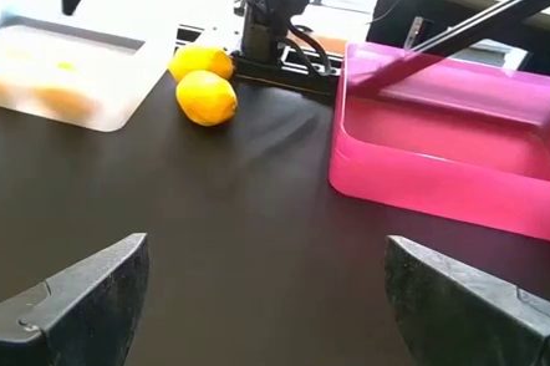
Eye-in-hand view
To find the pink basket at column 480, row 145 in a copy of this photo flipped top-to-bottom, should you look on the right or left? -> Right
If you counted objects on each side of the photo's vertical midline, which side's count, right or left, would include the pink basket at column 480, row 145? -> Right
